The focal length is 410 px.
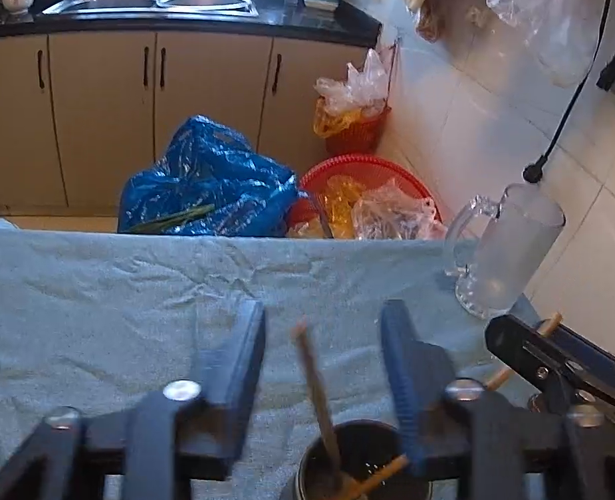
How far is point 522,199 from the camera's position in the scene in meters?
0.413

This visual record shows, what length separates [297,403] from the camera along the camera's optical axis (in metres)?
0.346

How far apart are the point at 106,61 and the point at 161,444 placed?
1309 millimetres

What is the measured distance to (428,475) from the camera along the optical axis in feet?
0.242

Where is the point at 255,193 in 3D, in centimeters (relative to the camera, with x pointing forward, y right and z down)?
(66.8, -8.6, -9.3)

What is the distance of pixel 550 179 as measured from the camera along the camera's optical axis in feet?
1.927

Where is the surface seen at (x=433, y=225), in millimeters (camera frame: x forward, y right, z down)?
(831, 265, -48)

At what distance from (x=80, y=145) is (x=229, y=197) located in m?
0.881

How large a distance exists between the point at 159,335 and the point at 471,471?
350 millimetres

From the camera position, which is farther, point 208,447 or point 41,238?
point 41,238

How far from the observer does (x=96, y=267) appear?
40.8cm

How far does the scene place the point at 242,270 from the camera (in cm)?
45.2

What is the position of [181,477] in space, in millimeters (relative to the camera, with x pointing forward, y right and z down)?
(68, -25, 45)

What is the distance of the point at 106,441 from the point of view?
0.245 feet

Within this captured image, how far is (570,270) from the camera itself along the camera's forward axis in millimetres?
554

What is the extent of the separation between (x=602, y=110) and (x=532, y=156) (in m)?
0.168

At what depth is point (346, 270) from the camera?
486 mm

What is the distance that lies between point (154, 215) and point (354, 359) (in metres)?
0.475

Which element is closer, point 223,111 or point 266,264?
point 266,264

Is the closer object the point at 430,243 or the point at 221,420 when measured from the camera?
the point at 221,420

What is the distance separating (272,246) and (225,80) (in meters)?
0.911

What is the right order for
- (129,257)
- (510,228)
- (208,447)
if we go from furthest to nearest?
1. (129,257)
2. (510,228)
3. (208,447)

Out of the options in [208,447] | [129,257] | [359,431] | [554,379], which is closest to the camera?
[208,447]
